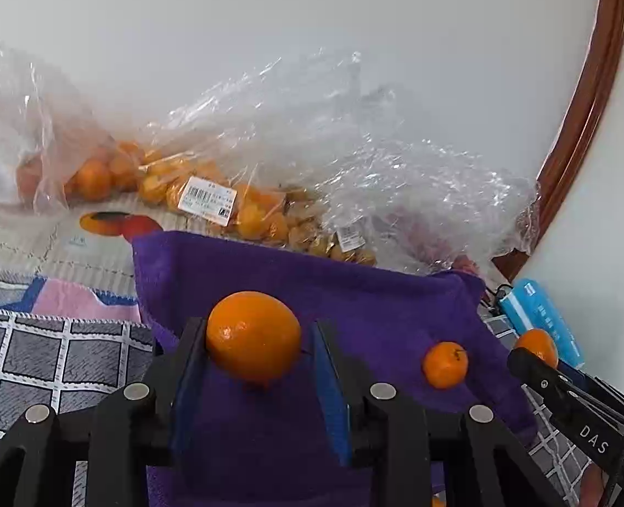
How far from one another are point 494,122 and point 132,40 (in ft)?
1.806

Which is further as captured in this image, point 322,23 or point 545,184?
point 545,184

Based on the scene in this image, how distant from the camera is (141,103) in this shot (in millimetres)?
329

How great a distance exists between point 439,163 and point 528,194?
0.370ft

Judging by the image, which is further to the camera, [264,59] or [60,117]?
[264,59]

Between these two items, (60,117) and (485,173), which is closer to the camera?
(60,117)

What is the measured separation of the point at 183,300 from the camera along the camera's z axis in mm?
222

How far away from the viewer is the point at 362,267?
32.7 cm

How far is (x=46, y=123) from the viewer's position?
0.153 meters

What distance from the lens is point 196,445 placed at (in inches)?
6.34

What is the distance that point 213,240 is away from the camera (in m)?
0.260

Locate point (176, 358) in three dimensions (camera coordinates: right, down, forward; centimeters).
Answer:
(-3.8, 3.0, 8.8)

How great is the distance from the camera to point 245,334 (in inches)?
4.04

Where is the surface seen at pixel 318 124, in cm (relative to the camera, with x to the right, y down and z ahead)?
(1.0, -14.3, 36.0)

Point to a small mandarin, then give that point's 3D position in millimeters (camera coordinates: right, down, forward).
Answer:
[444, 364], at (117, 95, 267)

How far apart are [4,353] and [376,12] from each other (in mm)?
500

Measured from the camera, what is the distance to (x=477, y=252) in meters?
0.508

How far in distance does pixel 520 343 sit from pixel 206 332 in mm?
212
